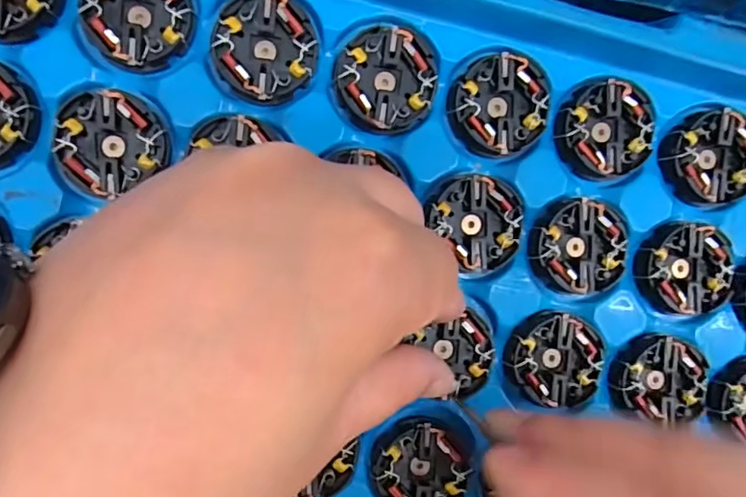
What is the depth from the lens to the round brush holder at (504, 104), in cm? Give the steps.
Edges: (500, 50), (499, 158)
Physical size parallel to the image plane ~ 3.4 cm
Size in the image = sqrt((500 - 499)**2 + (158 - 50)**2) = 108 px
Focal length ~ 530 px
Depth = focal length * physical size / size in the image = 530 * 3.4 / 108 = 16.7 cm
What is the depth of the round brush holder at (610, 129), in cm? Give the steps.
Edges: (603, 77), (603, 181)
Physical size parallel to the image plane ~ 3.4 cm
Size in the image = 181 - 77 = 104 px
Depth = focal length * physical size / size in the image = 530 * 3.4 / 104 = 17.3 cm
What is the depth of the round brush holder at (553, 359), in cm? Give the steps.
Edges: (502, 359), (603, 359)
Physical size parallel to the image plane ~ 3.3 cm
Size in the image = 603 - 502 = 101 px
Depth = focal length * physical size / size in the image = 530 * 3.3 / 101 = 17.3 cm
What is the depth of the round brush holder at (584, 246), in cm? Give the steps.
Edges: (528, 246), (628, 246)
Physical size parallel to the image plane ~ 3.3 cm
Size in the image = 628 - 528 = 100 px
Depth = focal length * physical size / size in the image = 530 * 3.3 / 100 = 17.5 cm
